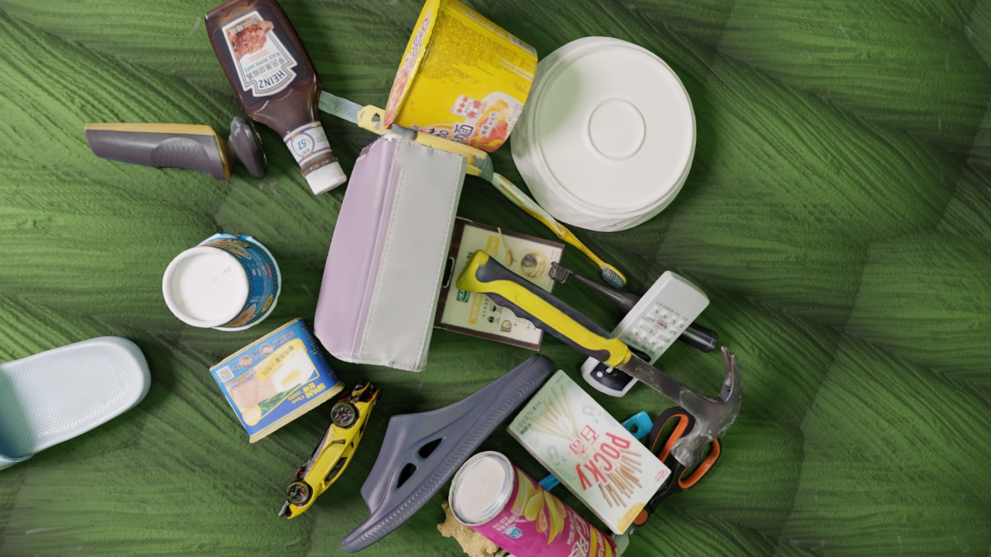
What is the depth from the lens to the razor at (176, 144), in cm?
67.8
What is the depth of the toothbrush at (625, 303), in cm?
74.3
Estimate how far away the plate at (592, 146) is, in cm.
74.3
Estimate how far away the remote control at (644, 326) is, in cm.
73.6
